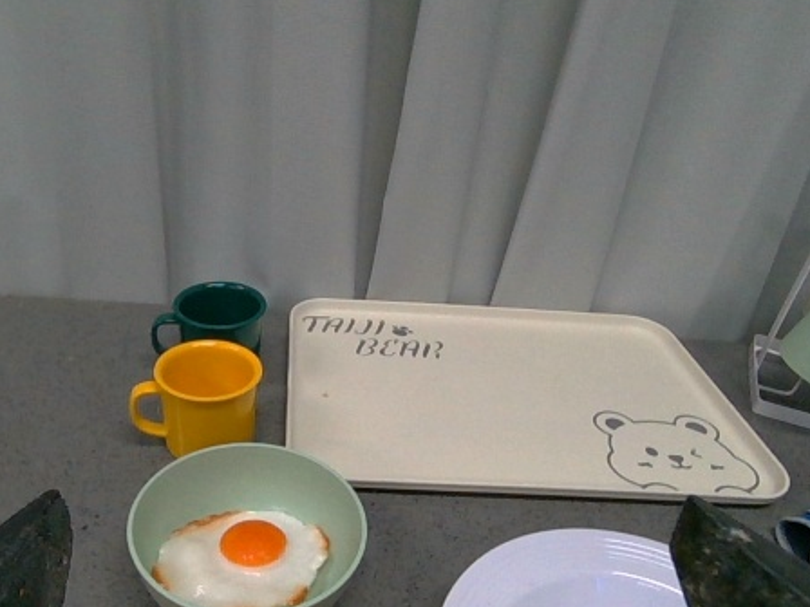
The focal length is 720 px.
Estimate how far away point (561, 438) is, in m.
0.582
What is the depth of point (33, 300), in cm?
73.7
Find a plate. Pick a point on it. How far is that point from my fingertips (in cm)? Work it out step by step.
Where the fingertips would meet: pixel (372, 517), depth ≈ 10.2 cm
Plate: pixel (411, 394), depth ≈ 62.0 cm
Forward = object depth - fingertip depth = 62.0 - 10.2 = 51.8 cm
Right of the fingertips ≈ 8.6 cm
Down from the fingertips ≈ -1.1 cm
Straight-line distance = sqrt(forward^2 + right^2 + down^2) = sqrt(51.8^2 + 8.6^2 + (-1.1)^2) = 52.5 cm
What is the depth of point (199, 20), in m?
0.596
